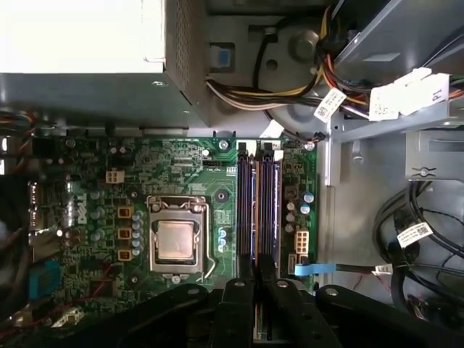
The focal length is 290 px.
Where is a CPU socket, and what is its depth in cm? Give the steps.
Location: (179, 217)
Edge pixels: (177, 196), (177, 273)
Apparent size = 273 - 196 = 77 px
Physical size ≈ 6.6 cm
Depth = focal length * physical size / apparent size = 290 * 6.6 / 77 = 24.9 cm
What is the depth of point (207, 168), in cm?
24.3
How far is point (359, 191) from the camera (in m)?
0.258
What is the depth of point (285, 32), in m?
0.246
